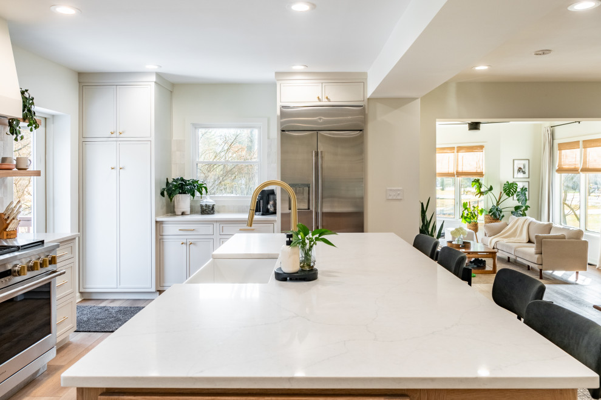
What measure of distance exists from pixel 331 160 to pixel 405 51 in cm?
186

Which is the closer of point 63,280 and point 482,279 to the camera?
point 63,280

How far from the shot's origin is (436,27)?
246 cm

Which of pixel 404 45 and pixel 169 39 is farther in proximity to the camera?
pixel 169 39

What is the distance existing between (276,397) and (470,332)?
0.56 meters

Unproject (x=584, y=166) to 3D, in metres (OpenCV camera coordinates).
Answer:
(4.57, -0.53, 7.24)

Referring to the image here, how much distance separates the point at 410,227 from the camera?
4828mm

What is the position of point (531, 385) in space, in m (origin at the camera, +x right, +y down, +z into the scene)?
(0.49, 0.40, 0.95)

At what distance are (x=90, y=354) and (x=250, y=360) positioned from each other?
1.30ft

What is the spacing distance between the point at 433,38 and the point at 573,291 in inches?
163

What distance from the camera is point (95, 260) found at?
4.76 m

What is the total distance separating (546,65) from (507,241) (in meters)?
3.43

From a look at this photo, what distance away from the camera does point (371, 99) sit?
4.75 meters

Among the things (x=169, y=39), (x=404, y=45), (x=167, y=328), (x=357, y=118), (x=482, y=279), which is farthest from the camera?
(x=482, y=279)

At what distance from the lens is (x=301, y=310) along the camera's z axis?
1415 millimetres

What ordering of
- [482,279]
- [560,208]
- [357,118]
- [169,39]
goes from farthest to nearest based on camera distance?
1. [560,208]
2. [482,279]
3. [357,118]
4. [169,39]

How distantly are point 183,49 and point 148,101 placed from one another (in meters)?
1.10

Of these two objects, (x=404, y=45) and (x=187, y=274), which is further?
(x=187, y=274)

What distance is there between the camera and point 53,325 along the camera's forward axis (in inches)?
118

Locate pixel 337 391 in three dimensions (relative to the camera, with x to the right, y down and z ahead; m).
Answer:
(0.08, 0.43, 1.01)

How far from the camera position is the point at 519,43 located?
3.66 meters

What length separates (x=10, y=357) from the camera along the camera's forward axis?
2.55 metres

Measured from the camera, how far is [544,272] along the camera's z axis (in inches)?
253
